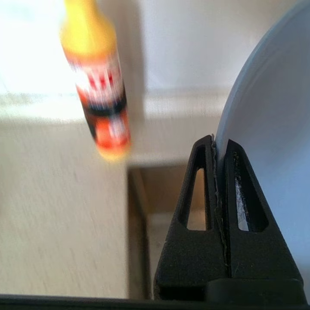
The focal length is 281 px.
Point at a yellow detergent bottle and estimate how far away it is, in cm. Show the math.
Position in the image: (98, 81)
Opposite edges: (75, 82), (121, 74)
Size in pixels = √((121 - 75)² + (82 - 74)²) = 47 px
Actual size ≈ 5.4 cm
Depth = focal length · actual size / size in pixels = 281 · 5.4 / 47 = 32.3 cm
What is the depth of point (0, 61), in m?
0.376
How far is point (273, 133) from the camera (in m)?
0.158
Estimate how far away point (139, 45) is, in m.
0.381
